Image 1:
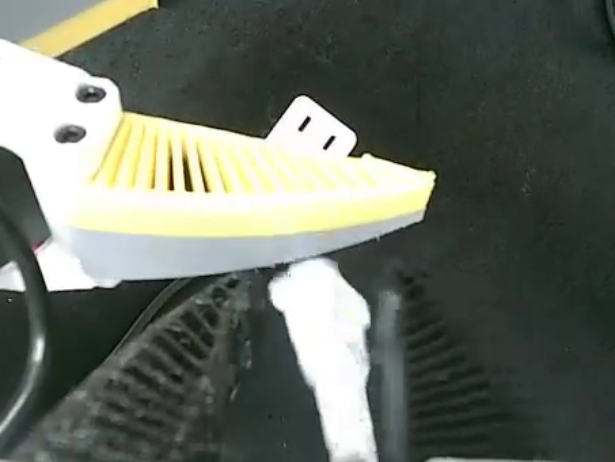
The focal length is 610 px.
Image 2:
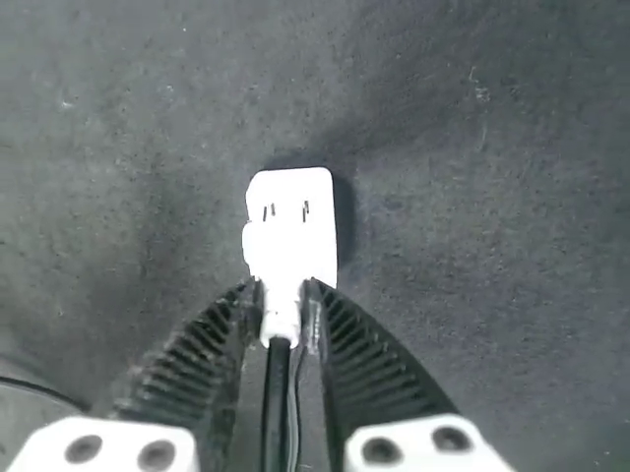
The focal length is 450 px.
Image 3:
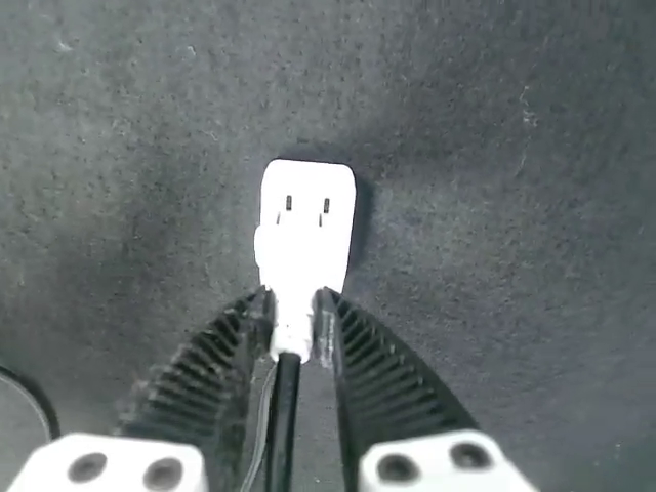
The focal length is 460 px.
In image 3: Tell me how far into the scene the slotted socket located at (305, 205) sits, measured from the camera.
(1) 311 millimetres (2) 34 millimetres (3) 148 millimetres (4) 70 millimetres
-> (3) 148 millimetres
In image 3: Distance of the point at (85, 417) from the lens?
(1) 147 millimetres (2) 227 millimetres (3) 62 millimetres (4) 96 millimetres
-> (2) 227 millimetres
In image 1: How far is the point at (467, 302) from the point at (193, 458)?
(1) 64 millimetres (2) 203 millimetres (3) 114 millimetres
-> (2) 203 millimetres
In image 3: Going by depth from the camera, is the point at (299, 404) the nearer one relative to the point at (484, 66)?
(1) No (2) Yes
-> (1) No
